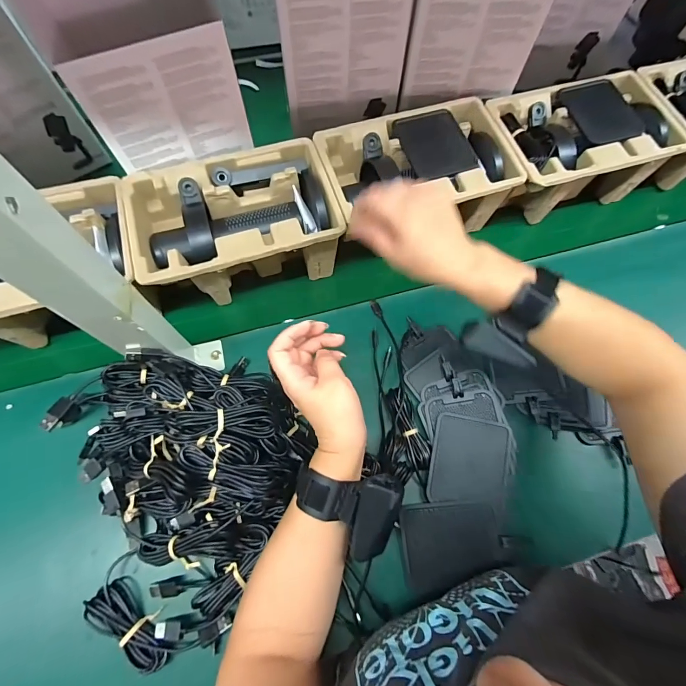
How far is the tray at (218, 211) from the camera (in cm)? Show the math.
Endpoints: (129, 254), (341, 209)
Actual span: about 26.7 cm
Span in the image = sqrt((341 - 129)^2 + (254 - 209)^2) = 217 px
Focal length: about 370 px
Depth = focal length * actual span / span in the image = 370 * 26.7 / 217 = 45.5 cm
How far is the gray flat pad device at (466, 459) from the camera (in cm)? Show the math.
Endpoints: (471, 418), (471, 502)
Actual span: about 8.9 cm
Span in the image = 502 - 418 = 84 px
Depth = focal length * actual span / span in the image = 370 * 8.9 / 84 = 39.2 cm
